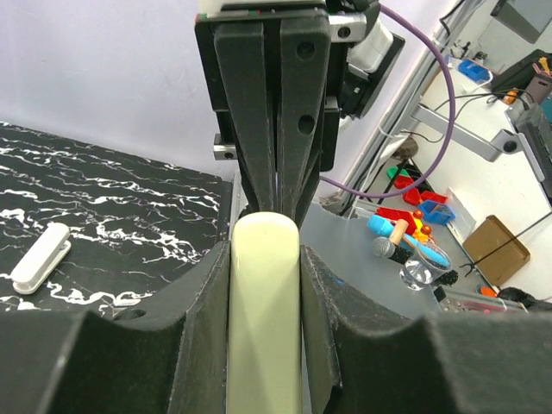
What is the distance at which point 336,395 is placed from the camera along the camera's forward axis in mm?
70

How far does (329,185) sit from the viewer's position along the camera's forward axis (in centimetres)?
91.0

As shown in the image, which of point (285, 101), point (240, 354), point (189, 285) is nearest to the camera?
point (189, 285)

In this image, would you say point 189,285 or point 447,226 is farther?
point 447,226

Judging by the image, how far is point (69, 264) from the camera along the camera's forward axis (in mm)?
532

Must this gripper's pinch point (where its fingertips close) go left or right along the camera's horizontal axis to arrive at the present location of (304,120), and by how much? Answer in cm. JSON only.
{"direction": "right", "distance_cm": 1.9}

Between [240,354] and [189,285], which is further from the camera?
[240,354]

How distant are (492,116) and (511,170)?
581 millimetres

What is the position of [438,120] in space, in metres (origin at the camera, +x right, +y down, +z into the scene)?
(0.368, -0.195, 0.731)

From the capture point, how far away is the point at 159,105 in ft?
2.475

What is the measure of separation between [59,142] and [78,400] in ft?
2.797

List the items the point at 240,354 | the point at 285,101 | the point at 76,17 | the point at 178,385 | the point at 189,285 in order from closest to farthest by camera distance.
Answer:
the point at 178,385, the point at 189,285, the point at 240,354, the point at 285,101, the point at 76,17

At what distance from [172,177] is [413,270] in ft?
1.975

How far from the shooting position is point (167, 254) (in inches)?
24.20

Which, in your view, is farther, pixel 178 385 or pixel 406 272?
pixel 406 272

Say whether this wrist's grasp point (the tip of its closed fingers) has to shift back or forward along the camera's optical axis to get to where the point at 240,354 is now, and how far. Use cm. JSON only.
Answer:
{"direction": "back", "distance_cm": 3.1}

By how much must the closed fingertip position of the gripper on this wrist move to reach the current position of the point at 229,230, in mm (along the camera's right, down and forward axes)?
(-82, 26, 568)

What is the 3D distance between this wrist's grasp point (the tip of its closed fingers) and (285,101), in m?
0.070

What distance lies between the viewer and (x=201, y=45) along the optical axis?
0.516 feet

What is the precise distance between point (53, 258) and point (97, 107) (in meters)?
0.396

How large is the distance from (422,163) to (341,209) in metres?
2.514

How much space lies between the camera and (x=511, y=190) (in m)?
2.328

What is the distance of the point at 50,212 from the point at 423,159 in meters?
3.089

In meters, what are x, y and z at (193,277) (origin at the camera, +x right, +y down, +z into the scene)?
(-0.022, 0.020, 0.099)

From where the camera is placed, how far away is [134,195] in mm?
697

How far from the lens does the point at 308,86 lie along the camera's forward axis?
0.155 m

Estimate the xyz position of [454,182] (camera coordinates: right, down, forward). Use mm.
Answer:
(1558, -230, 2822)
